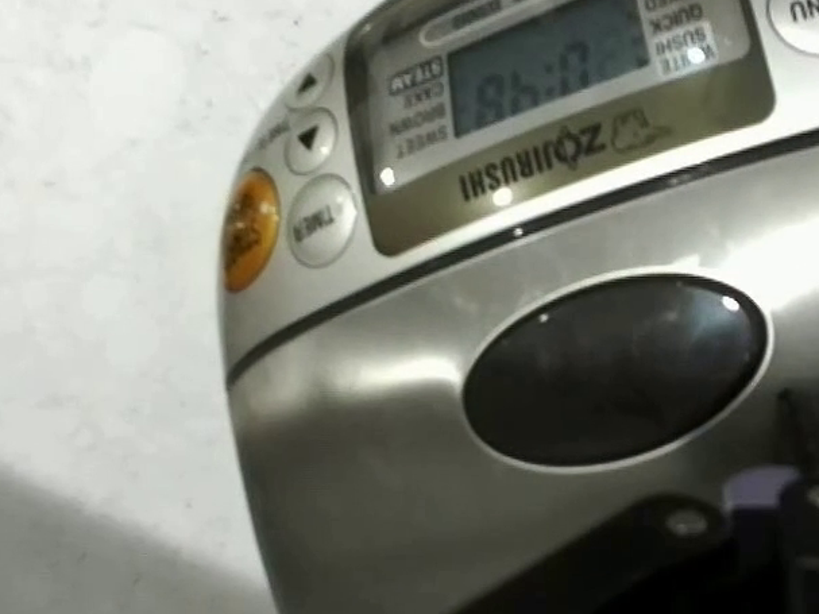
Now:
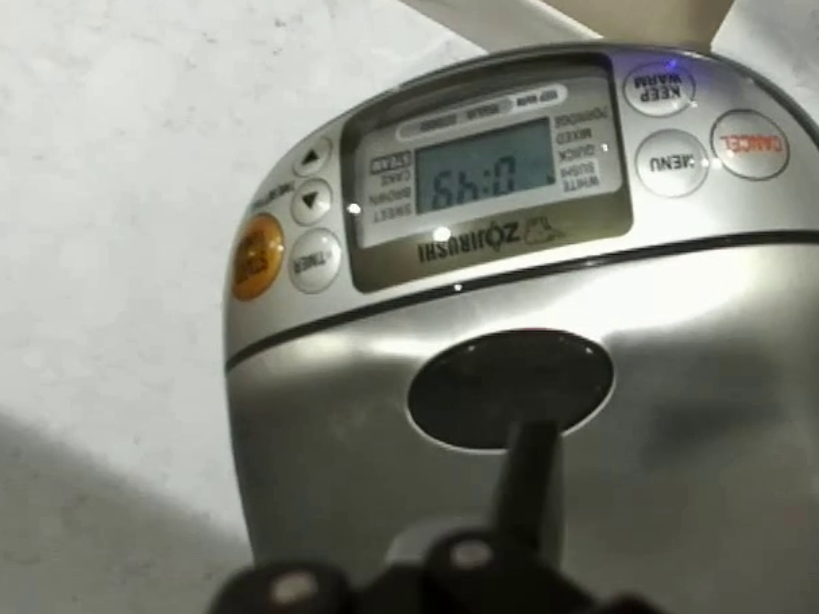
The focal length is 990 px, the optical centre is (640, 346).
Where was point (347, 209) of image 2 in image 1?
[359, 144]
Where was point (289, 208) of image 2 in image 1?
[283, 155]
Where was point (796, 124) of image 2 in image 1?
out of view
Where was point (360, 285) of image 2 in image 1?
[384, 246]
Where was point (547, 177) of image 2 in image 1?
[636, 59]
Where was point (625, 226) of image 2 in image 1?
[762, 106]
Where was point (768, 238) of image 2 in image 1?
out of view
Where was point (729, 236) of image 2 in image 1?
out of view
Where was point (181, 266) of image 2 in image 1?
hidden
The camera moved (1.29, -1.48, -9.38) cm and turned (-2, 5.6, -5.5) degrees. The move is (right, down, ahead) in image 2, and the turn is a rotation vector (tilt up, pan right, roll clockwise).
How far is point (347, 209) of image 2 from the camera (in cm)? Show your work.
Match in image 1: (359, 144)
Lens distortion: small
With the camera's turn undone = (359, 144) rotated by (2, -5.6, 5.5) degrees = (272, 69)
Disparity in y = 69 - 209 = -140 px
Pixels from centre = 69 - 346 = -277 px
Depth = (focal length × move down - pixels from centre × move ahead) / disparity = (990 × (-1.48) - (-277) × (-9.38)) / (-140) = (-1465.2 - 2598.26) / (-140) = -4063.46 / (-140) = 29.0 cm
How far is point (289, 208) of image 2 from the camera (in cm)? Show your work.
Match in image 1: (283, 155)
Lens distortion: small
With the camera's turn undone = (283, 155) rotated by (2, -5.6, 5.5) degrees = (189, 70)
Disparity in y = 70 - 208 = -138 px
Pixels from centre = 70 - 346 = -276 px
Depth = (focal length × move down - pixels from centre × move ahead) / disparity = (990 × (-1.48) - (-276) × (-9.38)) / (-138) = (-1465.2 - 2588.88) / (-138) = -4054.08 / (-138) = 29.4 cm
